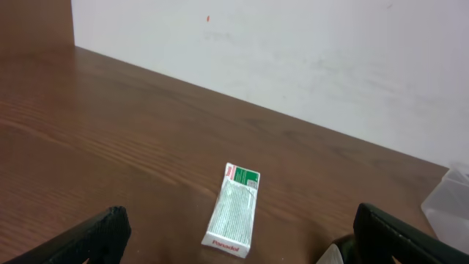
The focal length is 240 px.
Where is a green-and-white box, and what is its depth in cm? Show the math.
Position in the image: (229, 235)
Edge pixels: (216, 204), (254, 216)
Span in the image = √((254 − 216)² + (216 − 204)²) = 40 px
Physical span ≈ 4.6 cm
Distance from the camera = focal length × physical span ÷ span in the image = 240 × 4.6 ÷ 40 = 27.6 cm
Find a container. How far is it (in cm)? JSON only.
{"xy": [445, 205], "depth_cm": 38.1}
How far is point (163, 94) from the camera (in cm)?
53.8
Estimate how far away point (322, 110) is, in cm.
58.9
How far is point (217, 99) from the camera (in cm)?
59.2
